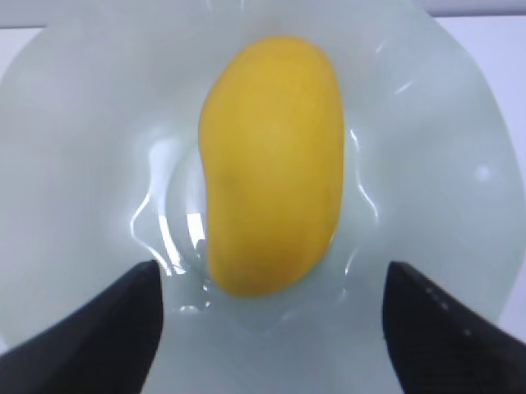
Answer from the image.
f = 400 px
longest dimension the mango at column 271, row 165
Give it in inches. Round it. around 4 inches
